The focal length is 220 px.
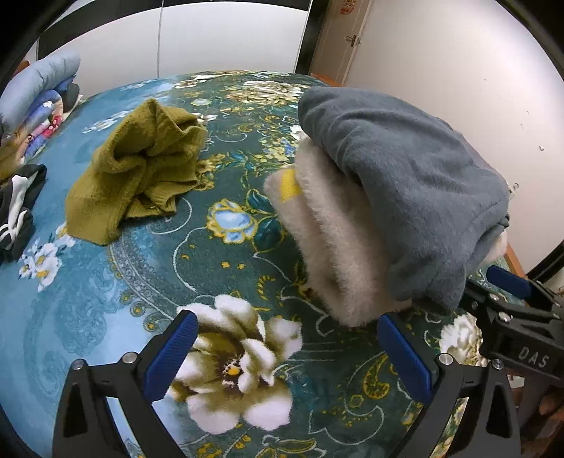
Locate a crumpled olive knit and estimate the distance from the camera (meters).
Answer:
(138, 173), 0.248 meters

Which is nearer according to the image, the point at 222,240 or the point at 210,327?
the point at 210,327

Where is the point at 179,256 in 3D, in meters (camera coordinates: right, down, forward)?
(-0.138, 0.011, 0.259)

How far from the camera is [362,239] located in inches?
5.76

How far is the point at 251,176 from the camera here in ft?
1.202

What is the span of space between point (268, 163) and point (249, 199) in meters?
0.112

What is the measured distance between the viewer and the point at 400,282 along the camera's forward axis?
109 millimetres

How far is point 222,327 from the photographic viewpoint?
0.713ft

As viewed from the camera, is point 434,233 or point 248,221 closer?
point 434,233

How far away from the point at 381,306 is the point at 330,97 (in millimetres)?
187

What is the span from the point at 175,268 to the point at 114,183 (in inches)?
6.65

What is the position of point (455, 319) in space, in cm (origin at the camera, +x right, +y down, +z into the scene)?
(29.2, 12.2, 27.2)

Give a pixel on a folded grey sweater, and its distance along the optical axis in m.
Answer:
(405,190), 0.106 m

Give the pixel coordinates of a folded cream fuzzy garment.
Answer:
(331, 254)

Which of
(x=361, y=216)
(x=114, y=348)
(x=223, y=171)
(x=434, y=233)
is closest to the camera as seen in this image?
(x=434, y=233)

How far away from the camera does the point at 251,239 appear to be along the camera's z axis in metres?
0.289

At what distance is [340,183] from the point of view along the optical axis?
0.166m

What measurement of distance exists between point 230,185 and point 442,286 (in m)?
0.336

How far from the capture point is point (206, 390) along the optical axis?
17.5 centimetres

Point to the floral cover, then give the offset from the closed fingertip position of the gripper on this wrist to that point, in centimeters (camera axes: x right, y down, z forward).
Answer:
(176, 282), offset (-13.2, 0.7, 10.7)

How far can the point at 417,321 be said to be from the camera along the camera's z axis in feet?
0.864
